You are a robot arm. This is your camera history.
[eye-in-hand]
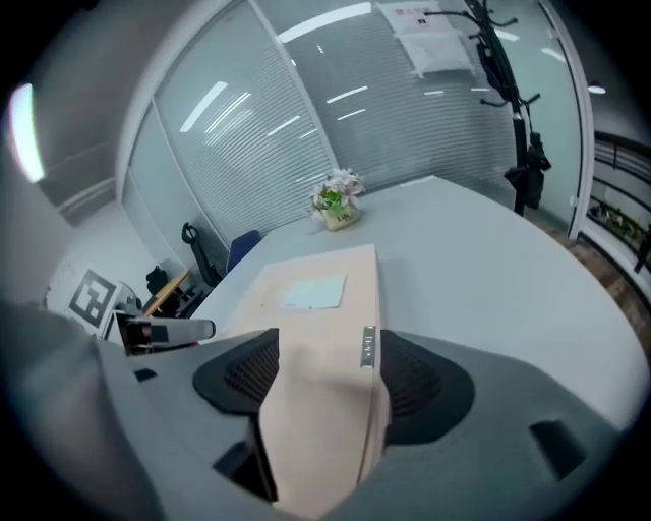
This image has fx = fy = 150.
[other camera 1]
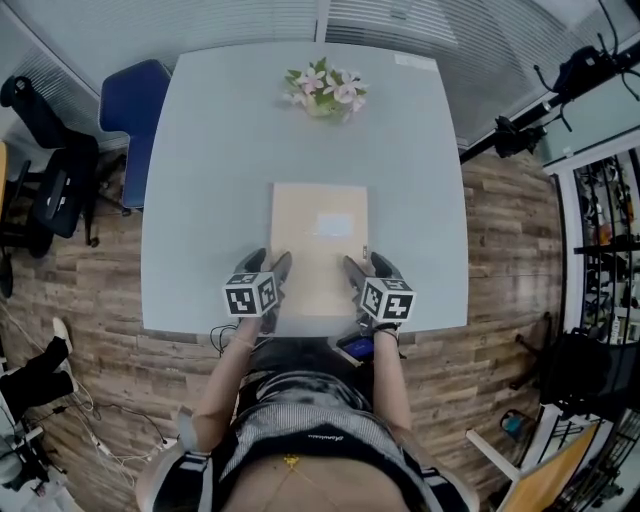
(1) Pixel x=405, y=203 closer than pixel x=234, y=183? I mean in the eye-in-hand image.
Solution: Yes
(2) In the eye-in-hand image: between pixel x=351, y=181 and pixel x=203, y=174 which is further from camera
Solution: Pixel x=203, y=174
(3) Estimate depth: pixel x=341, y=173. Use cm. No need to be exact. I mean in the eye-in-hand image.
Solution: 39 cm
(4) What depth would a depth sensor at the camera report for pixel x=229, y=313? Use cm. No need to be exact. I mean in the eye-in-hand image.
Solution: 36 cm
